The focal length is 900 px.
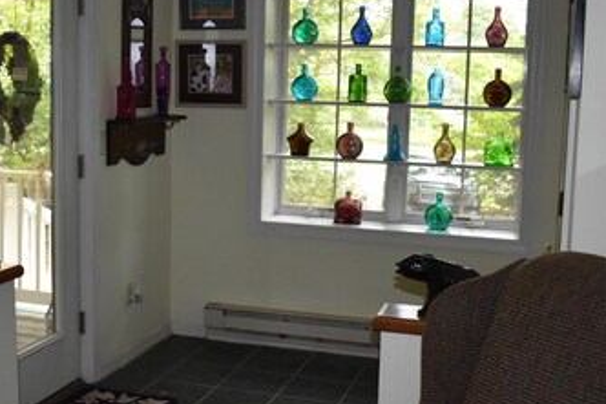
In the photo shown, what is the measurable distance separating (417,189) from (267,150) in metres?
0.84

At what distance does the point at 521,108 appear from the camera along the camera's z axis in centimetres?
462

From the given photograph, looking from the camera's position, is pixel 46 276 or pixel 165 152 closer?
pixel 46 276

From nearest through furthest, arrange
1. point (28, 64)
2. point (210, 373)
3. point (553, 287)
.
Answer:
point (553, 287), point (28, 64), point (210, 373)

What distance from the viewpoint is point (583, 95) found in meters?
2.17

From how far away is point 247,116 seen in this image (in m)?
4.91

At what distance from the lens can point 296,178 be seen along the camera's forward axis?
5.05 meters

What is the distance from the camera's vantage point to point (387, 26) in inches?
188

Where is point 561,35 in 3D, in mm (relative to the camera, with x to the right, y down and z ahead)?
(1256, -810, 4469)

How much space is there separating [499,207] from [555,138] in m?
0.47

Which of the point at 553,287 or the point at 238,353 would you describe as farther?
the point at 238,353

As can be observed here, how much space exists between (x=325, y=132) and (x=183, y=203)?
0.90 metres

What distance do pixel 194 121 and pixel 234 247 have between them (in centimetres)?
74

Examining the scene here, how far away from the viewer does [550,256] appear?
205cm

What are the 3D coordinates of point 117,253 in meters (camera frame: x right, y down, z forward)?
(-0.92, 0.25, 4.45)

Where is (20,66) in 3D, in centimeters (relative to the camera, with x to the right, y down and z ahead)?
(-115, -55, 364)

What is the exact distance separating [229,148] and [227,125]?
13cm

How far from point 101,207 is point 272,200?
1137mm

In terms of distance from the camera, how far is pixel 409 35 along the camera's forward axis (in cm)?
473

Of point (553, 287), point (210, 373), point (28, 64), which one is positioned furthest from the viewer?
point (210, 373)

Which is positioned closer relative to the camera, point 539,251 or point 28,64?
point 28,64

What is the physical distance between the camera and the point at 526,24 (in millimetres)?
4584

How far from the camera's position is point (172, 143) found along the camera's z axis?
5035mm
